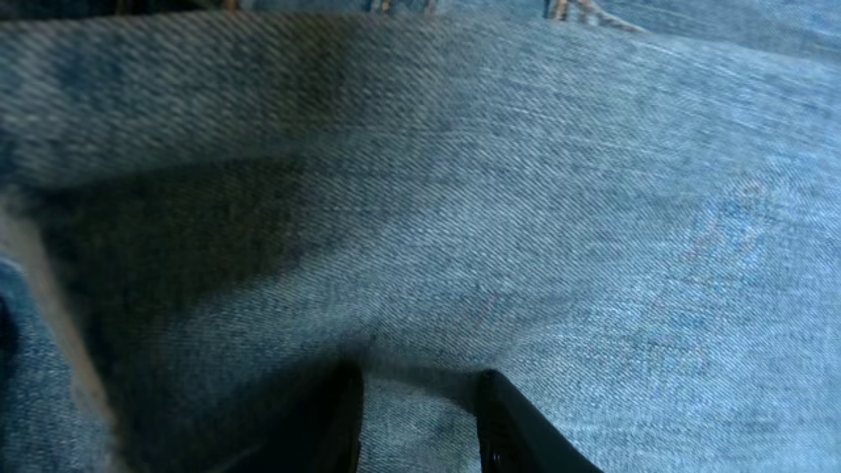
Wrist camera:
The in-plane displacement between the gripper axis and the denim seen at (436, 197) amounts to 0.00 m right and 0.04 m up.
The fingertips would draw level with the denim seen at (436, 197) after a forward move of 0.01 m.
